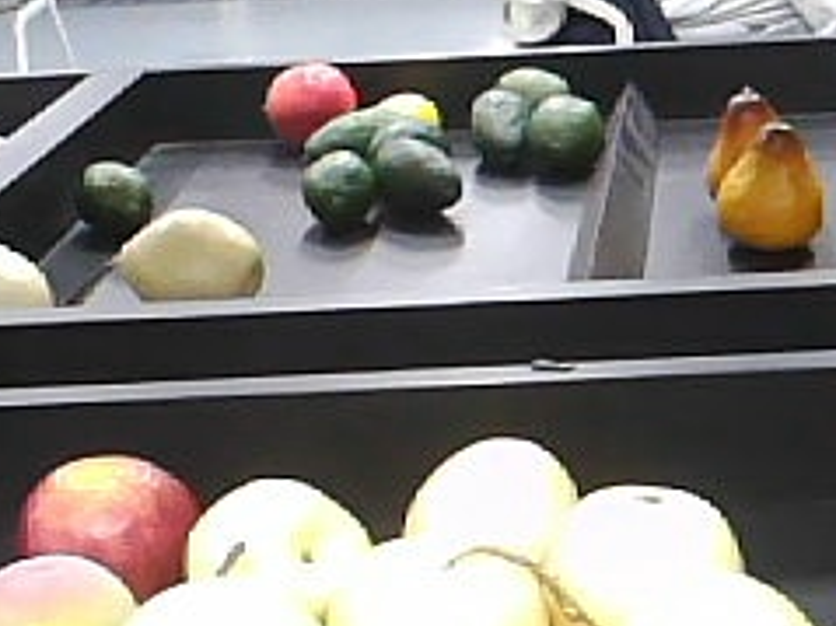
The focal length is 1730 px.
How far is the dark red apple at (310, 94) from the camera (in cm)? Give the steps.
Real span ~ 7.8 cm
Edges: (269, 124), (340, 73)
Apparent span = sqrt((340 - 269)**2 + (124 - 73)**2) = 87 px
Distance = focal length * real span / apparent span = 1730 * 7.8 / 87 = 155.1 cm
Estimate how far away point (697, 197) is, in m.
1.348
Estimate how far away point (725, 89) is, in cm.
157.1
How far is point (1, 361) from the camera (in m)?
0.925
